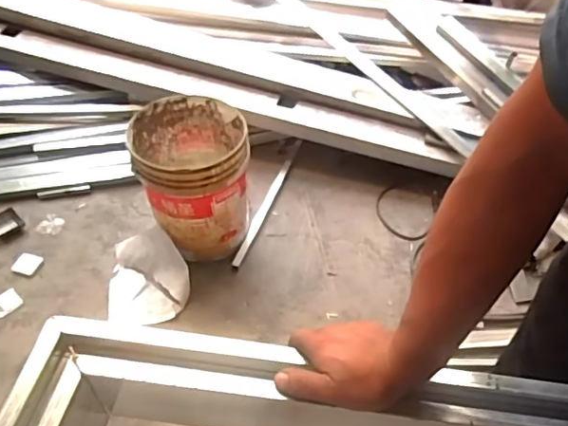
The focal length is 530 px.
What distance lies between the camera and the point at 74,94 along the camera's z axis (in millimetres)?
2067

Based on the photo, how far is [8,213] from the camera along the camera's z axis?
1792mm

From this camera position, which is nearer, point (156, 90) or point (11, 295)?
point (11, 295)

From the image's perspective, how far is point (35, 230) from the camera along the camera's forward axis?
1.765 metres

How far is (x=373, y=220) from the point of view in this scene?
5.657ft

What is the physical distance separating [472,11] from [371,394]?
2189mm

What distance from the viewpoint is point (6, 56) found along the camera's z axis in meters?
2.162

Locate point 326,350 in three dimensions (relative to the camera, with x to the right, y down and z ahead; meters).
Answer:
(0.040, 0.128, 0.484)

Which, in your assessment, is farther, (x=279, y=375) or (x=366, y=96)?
(x=366, y=96)

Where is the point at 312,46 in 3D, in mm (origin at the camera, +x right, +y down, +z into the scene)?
(123, -677, 2279)

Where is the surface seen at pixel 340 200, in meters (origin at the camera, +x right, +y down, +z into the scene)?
(0.193, -0.039, 1.798)

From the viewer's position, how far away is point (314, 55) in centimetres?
228.6

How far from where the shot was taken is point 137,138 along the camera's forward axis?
60.64 inches

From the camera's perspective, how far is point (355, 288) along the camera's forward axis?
1.550 metres

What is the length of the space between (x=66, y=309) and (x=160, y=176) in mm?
574

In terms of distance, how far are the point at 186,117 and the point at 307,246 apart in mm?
518

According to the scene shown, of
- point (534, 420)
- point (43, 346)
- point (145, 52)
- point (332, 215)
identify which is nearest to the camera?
point (534, 420)

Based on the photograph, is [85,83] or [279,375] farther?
[85,83]

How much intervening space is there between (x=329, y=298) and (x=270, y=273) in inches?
7.71

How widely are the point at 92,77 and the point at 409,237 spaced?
4.223ft

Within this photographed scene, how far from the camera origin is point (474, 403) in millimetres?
486

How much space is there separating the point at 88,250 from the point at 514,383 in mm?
1469

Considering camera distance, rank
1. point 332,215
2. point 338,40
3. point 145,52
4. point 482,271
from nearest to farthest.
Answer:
point 482,271, point 332,215, point 145,52, point 338,40
